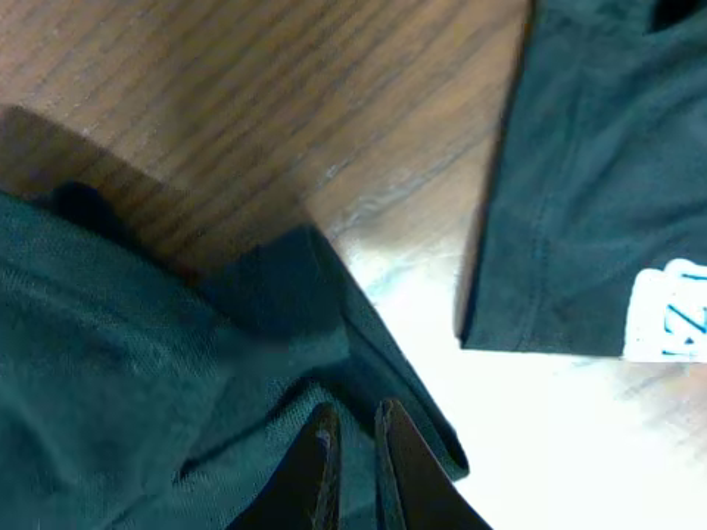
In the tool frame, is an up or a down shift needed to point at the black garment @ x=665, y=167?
Up
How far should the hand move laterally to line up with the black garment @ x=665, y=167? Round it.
Right 8 cm
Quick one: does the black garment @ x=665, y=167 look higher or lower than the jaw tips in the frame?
Higher
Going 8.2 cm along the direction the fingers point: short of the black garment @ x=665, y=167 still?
No
